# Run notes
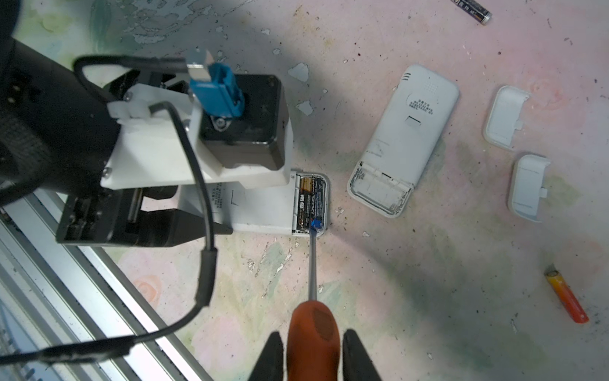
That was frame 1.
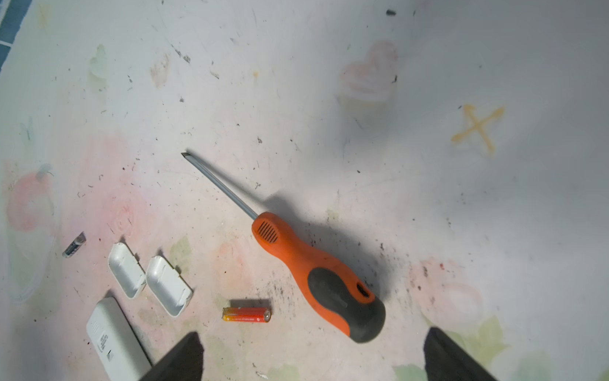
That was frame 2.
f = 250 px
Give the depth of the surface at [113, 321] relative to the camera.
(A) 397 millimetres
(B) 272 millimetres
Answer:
(B)
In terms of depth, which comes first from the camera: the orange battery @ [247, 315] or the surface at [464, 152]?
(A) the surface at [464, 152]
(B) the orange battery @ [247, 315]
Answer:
(A)
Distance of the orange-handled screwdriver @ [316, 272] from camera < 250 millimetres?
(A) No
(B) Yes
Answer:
(B)
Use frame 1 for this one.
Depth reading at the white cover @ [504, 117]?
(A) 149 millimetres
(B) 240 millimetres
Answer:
(B)
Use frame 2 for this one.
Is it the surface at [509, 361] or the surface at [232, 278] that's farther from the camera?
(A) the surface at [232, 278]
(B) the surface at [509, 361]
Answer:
(A)
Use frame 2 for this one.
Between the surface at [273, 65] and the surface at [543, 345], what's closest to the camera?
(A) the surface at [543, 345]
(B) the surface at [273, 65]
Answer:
(A)
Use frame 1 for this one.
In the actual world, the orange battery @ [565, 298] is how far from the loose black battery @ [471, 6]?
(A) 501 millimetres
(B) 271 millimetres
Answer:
(B)
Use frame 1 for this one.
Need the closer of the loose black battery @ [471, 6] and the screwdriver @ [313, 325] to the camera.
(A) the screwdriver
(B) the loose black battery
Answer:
(A)
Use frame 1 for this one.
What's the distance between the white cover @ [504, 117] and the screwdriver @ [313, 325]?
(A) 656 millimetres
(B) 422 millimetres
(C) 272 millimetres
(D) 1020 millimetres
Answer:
(C)
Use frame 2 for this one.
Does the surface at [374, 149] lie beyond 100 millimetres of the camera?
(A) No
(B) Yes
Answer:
(B)
